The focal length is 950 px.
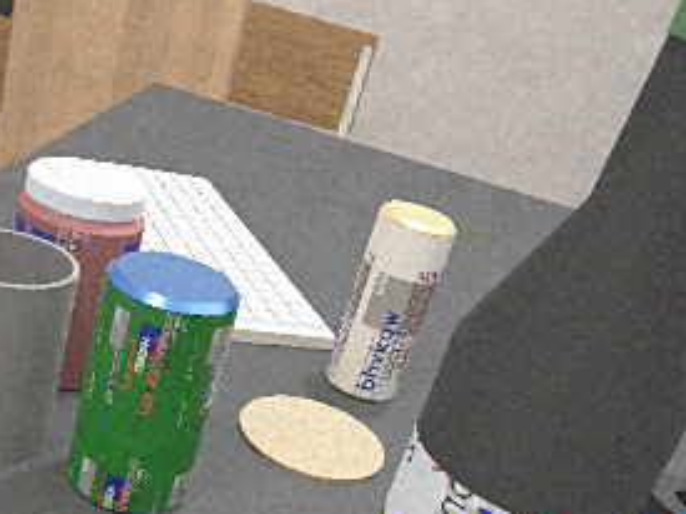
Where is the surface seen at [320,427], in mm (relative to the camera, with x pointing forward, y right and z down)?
(602, -14, 110)

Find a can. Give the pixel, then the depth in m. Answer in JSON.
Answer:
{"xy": [390, 300], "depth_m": 0.638}

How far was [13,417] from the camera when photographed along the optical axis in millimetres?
457

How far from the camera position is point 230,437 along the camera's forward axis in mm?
563

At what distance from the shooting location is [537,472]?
0.273 meters

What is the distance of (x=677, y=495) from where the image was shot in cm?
64.4

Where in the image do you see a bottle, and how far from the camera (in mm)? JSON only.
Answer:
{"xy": [535, 450], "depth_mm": 272}

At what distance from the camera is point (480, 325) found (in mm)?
291

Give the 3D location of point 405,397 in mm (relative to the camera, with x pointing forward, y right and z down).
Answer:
(693, 46, 103)

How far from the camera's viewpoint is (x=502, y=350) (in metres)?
0.279

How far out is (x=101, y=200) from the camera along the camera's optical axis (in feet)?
1.689

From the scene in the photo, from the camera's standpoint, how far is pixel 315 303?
32.19 inches

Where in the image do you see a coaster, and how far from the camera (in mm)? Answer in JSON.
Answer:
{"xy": [310, 440], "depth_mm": 583}
